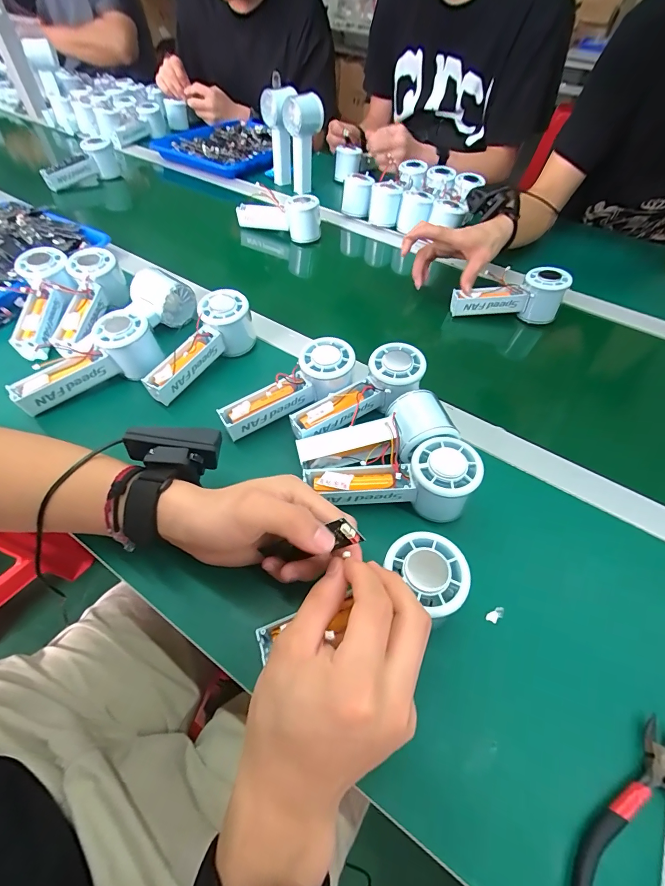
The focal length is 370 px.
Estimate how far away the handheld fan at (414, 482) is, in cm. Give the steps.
Opposite edges: (323, 497), (482, 458)
Physical size ≈ 14.7 cm
Size in pixels = √((482 − 323)² + (497 − 458)²) = 164 px
Distance from the camera = focal length × physical size ÷ size in pixels = 370 × 14.7 ÷ 164 = 33.2 cm
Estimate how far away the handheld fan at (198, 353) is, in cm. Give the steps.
Opposite edges: (142, 381), (250, 309)
Physical size ≈ 14.8 cm
Size in pixels = √((250 − 142)² + (381 − 309)²) = 130 px
Distance from the camera = focal length × physical size ÷ size in pixels = 370 × 14.8 ÷ 130 = 42.1 cm
